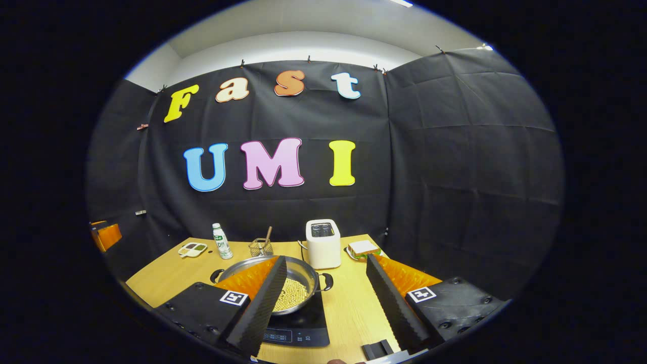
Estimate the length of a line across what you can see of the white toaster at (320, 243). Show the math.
Actual span ~ 12.3 cm
Opposite edges: (306, 245), (341, 242)
Span in pixels = sqrt((341 - 306)**2 + (245 - 242)**2) = 35 px
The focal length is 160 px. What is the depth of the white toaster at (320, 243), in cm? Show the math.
Distance from the camera = focal length * actual span / span in pixels = 160 * 12.3 / 35 = 56.2 cm
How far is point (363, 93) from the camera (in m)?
0.988
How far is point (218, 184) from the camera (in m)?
0.852
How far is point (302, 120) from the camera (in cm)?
92.9
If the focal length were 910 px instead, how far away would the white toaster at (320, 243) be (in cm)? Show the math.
Distance from the camera = focal length * actual span / span in pixels = 910 * 12.3 / 35 = 319.8 cm
